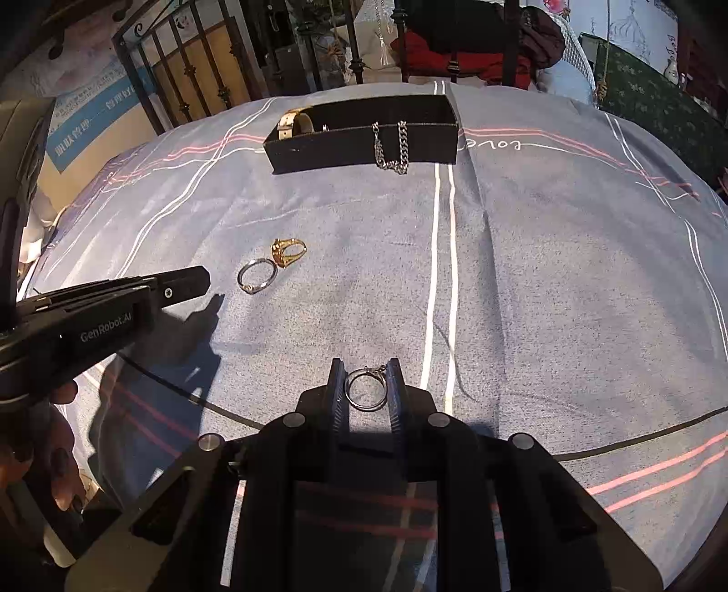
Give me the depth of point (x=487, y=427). 11.0 centimeters
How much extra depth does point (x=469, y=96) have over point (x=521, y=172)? 10.8 centimeters
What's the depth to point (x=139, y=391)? 13.5 centimeters
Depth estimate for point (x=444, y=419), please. 7.4 centimeters
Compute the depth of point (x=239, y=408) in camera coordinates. 12.8 centimeters
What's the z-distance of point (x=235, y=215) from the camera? 24.2 centimeters
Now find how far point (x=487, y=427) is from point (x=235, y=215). 26.2 centimeters
